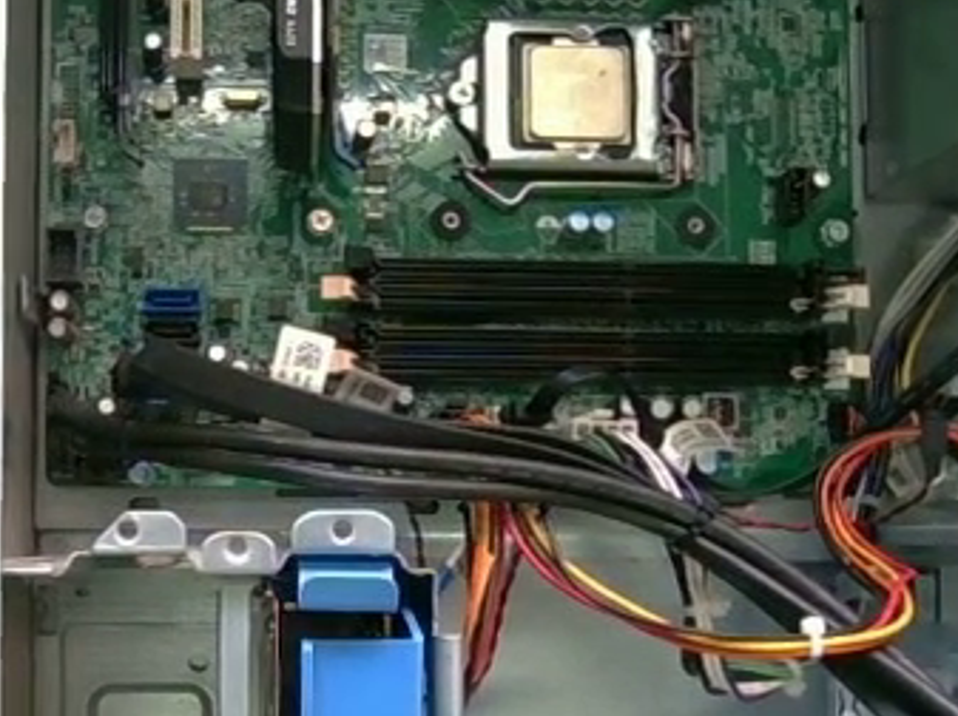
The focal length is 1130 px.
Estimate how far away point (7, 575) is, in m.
0.18
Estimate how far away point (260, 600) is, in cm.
19.7
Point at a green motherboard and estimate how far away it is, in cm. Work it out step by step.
Pixel: (581, 75)
Edges: (50, 147), (855, 152)
Size in pixels = sqrt((855 - 50)**2 + (152 - 147)**2) = 805 px
Physical size ~ 24.4 cm
Depth = focal length * physical size / size in pixels = 1130 * 24.4 / 805 = 34.3 cm
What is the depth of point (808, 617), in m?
0.26
